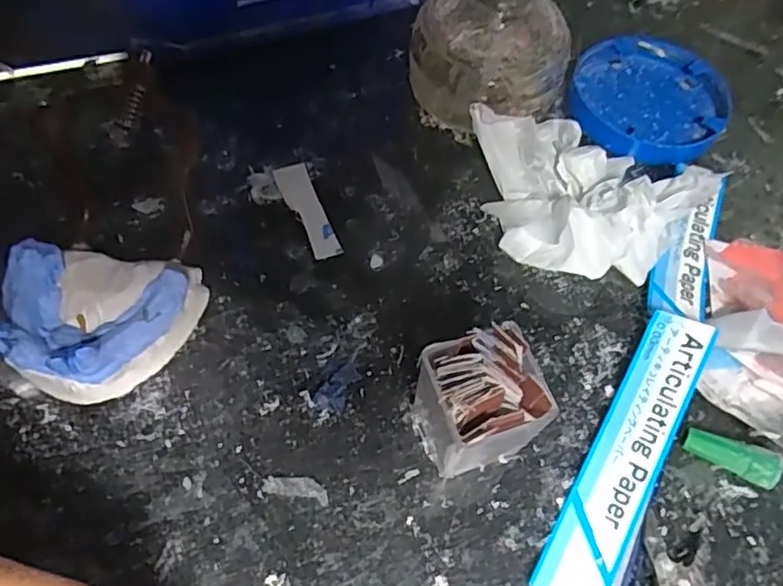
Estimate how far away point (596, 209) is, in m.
0.264
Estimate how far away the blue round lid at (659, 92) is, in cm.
33.4
